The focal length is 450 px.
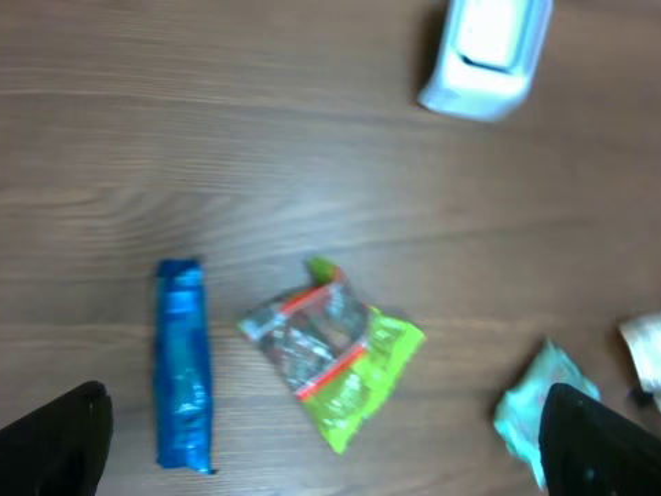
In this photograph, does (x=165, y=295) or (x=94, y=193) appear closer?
(x=165, y=295)

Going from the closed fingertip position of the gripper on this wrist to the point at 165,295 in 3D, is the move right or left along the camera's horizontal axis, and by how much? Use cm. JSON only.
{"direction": "left", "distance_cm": 13.6}

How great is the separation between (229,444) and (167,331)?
131mm

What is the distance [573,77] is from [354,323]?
1.319 ft

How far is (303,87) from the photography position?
456 mm

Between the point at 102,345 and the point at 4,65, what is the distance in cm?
26.7

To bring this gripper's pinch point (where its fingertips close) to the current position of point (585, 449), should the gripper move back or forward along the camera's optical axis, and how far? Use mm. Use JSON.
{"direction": "back", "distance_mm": 22}

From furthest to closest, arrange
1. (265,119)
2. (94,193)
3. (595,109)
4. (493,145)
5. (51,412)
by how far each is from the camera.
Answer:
(595,109)
(493,145)
(265,119)
(94,193)
(51,412)

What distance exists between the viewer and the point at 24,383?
0.381 metres

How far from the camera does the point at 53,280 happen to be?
15.38 inches

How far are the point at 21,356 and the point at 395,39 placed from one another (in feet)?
1.571

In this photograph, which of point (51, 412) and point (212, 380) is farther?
point (212, 380)

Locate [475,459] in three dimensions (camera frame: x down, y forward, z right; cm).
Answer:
(22.6, 47.8, 15.5)

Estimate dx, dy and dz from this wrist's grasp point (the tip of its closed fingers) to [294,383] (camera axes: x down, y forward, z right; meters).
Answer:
(0.091, 0.316, -0.031)

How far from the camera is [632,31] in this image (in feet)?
1.841

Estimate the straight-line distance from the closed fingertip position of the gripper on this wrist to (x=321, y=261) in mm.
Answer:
333

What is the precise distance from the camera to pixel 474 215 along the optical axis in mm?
493

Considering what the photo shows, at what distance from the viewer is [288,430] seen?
433mm

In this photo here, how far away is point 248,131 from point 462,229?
0.248 metres

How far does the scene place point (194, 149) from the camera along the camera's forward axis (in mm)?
427

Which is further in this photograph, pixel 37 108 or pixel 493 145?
pixel 493 145

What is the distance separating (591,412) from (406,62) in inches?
18.42

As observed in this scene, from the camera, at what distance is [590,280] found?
0.524 m

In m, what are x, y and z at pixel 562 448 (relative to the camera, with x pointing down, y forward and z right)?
(0.035, 0.079, 0.041)

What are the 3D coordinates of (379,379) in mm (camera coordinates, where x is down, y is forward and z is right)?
(128, 437, 47)

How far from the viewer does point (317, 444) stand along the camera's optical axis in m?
0.439

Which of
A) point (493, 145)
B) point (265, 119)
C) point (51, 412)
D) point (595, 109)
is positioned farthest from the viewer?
point (595, 109)
